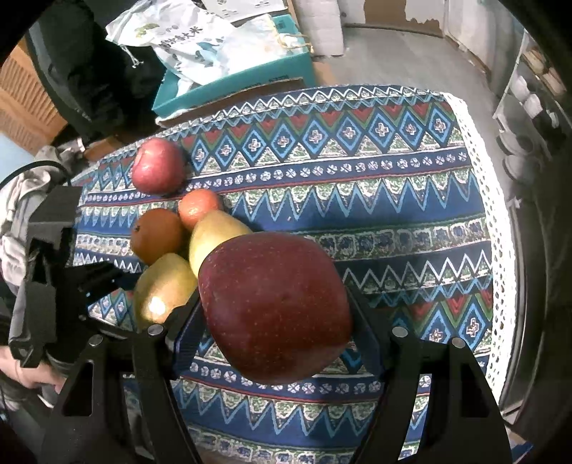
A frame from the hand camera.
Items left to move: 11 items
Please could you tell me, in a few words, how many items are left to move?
11 items
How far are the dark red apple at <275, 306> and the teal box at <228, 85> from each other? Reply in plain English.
Just about 42.7 centimetres.
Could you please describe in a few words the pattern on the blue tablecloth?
Diamonds, zigzags and geometric bands
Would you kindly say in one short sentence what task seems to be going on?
The gripper seems to be picking up or moving a piece of fruit.
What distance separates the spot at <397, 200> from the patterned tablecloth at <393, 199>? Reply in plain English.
About 0.4 centimetres apart.
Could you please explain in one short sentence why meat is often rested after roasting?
Resting lets the juices settle, so less is lost when the meat is cut.
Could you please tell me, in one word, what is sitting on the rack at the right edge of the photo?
Shoes
